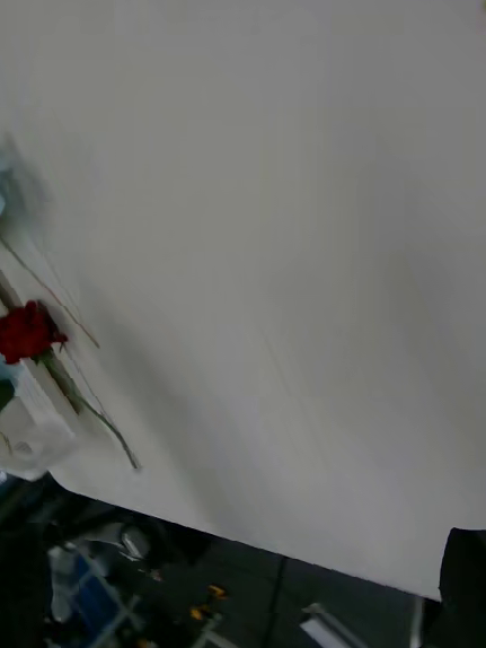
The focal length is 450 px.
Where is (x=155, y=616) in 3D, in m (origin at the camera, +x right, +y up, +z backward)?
(-0.804, -2.682, -3.994)

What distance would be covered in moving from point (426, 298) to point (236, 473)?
347mm

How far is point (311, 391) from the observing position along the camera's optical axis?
38.6cm

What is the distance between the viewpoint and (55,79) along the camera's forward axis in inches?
14.81

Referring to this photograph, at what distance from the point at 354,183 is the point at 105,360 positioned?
0.428 metres

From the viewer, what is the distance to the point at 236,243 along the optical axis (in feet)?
1.152

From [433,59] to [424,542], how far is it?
1.254ft

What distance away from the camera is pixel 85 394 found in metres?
0.693

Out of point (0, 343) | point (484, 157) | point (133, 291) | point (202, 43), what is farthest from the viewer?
point (0, 343)

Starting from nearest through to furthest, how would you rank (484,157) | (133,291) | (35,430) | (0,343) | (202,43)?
(484,157) → (202,43) → (133,291) → (0,343) → (35,430)

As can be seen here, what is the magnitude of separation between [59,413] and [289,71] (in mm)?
605

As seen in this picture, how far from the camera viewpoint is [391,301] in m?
0.297

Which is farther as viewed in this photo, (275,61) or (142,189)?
(142,189)

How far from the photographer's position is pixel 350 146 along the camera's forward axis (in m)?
0.261

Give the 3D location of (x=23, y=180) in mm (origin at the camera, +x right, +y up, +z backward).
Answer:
(-245, 160, -487)

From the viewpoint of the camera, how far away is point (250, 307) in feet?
1.241

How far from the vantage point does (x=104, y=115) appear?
1.194 ft

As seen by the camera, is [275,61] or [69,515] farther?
[69,515]

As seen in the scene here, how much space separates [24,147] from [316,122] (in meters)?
0.335

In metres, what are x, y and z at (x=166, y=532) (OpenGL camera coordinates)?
(-0.430, -1.169, -2.466)

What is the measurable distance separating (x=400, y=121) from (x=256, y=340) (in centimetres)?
21.2

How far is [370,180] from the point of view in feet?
0.867

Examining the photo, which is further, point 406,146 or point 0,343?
point 0,343
